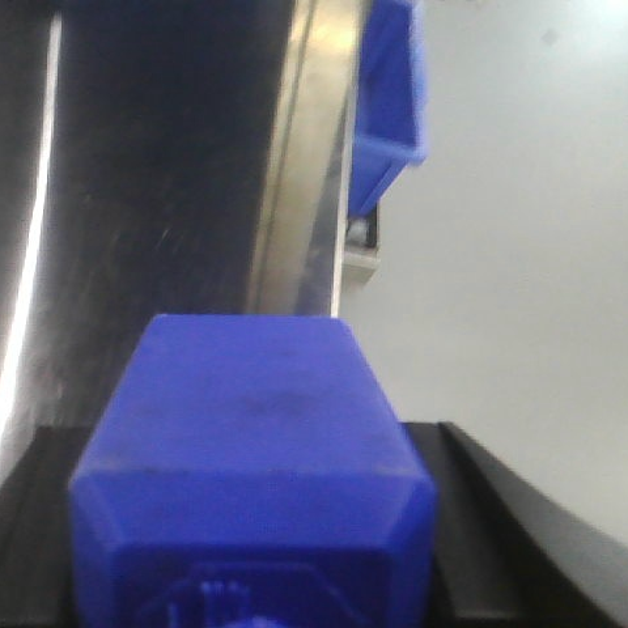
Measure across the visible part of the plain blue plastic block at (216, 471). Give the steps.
True span ≈ 4.0 cm
Opposite edges: (76, 471), (425, 471)
Span in pixels = 425 - 76 = 349 px
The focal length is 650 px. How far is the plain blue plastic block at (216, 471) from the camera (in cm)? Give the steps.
Depth = focal length × true span / span in pixels = 650 × 4.0 / 349 = 7.4 cm
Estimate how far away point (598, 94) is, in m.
1.544
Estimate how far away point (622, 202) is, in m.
1.375
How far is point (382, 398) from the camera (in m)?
0.092
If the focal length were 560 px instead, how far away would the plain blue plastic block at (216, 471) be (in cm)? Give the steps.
Depth = focal length × true span / span in pixels = 560 × 4.0 / 349 = 6.4 cm
